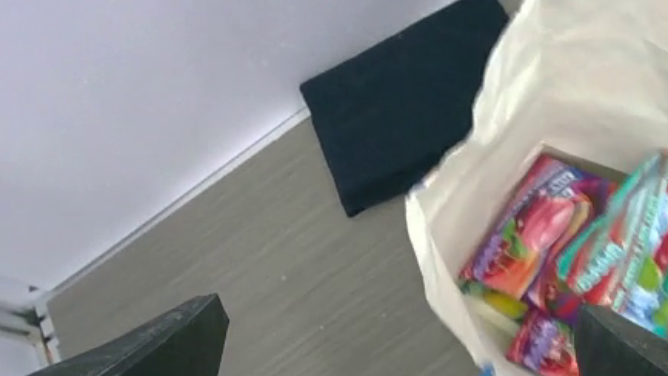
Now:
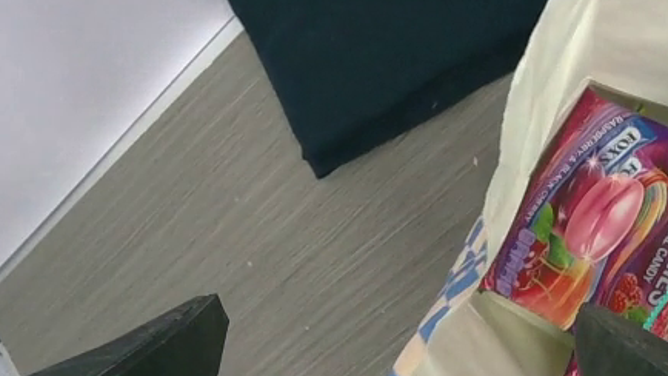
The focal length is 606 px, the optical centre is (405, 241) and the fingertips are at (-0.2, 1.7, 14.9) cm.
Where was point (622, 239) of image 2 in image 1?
[559, 235]
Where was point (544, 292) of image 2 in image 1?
[506, 273]
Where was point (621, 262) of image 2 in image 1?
[558, 249]
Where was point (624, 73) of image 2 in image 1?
[563, 134]
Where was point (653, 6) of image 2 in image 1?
[570, 73]
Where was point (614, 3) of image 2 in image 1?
[550, 70]
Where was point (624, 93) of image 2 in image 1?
[565, 153]
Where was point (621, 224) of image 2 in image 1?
[558, 226]
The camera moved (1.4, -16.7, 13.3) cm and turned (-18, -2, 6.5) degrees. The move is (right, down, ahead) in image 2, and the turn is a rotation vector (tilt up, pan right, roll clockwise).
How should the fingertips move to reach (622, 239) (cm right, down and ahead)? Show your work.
Match in image 1: (559, 235)
Lens distortion: small
Without the rotation = (559, 235) rotated by (18, 2, -6.5) degrees = (579, 16)
Parallax in y = 16 - 239 = -223 px
Pixels from centre = 16 - 241 = -225 px
Depth = (focal length * move down - pixels from centre * move ahead) / parallax = (606 * (-16.7) - (-225) * 13.3) / (-223) = (-10120.2 - (-2992.5)) / (-223) = -7127.7 / (-223) = 32.0 cm
Right of the camera = (x - centre x) * depth / focal length = (622 - 405) * 32.0 / 606 = 11.5 cm
Down from the camera = (y - centre y) * depth / focal length = (239 - 241) * 32.0 / 606 = -0.1 cm
From the fingertips = (right, down, depth) - fingertips = (11.5, -0.1, 32.0) - (-0.2, 1.7, 14.9) = (11.7, -1.8, 17.1) cm
Between the fingers? no
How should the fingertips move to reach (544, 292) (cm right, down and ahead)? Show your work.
Match in image 1: (506, 273)
Lens distortion: small
Without the rotation = (506, 273) rotated by (18, 2, -6.5) degrees = (524, 65)
Parallax in y = 65 - 292 = -227 px
Pixels from centre = 65 - 241 = -176 px
Depth = (focal length * move down - pixels from centre * move ahead) / parallax = (606 * (-16.7) - (-176) * 13.3) / (-227) = (-10120.2 - (-2340.8)) / (-227) = -7779.4 / (-227) = 34.3 cm
Right of the camera = (x - centre x) * depth / focal length = (544 - 405) * 34.3 / 606 = 7.9 cm
Down from the camera = (y - centre y) * depth / focal length = (292 - 241) * 34.3 / 606 = 2.9 cm
From the fingertips = (right, down, depth) - fingertips = (7.9, 2.9, 34.3) - (-0.2, 1.7, 14.9) = (8.1, 1.2, 19.4) cm
Between the fingers? no
